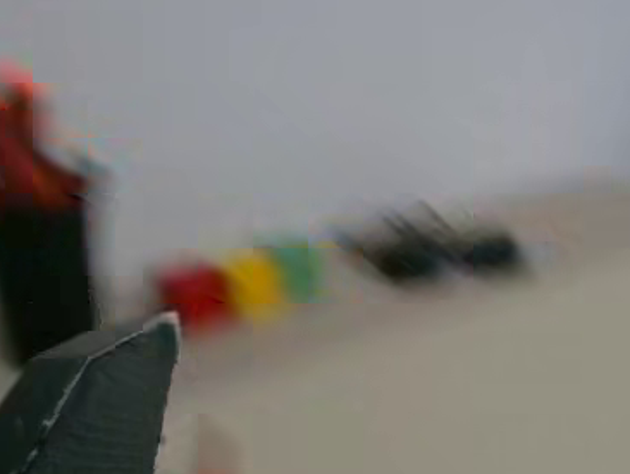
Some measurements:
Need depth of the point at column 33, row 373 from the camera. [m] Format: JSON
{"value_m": 0.077}
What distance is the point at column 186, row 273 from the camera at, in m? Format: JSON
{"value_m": 0.513}
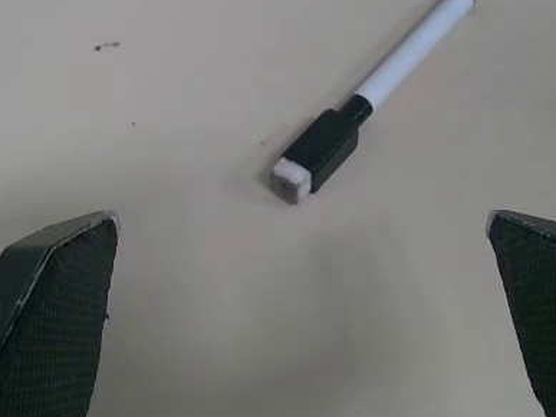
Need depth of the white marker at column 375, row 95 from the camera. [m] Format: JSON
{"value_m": 0.179}
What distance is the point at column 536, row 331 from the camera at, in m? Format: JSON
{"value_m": 0.089}
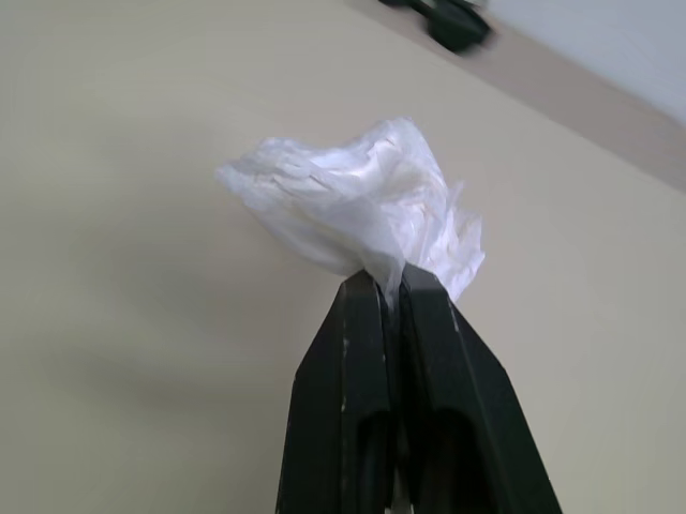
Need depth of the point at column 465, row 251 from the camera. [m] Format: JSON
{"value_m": 0.116}
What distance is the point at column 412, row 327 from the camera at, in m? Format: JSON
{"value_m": 0.069}
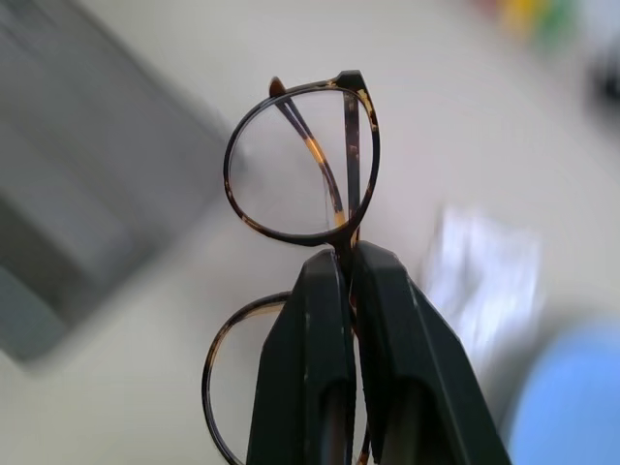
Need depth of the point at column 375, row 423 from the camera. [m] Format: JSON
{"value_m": 0.068}
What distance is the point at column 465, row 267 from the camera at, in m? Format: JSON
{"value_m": 0.213}
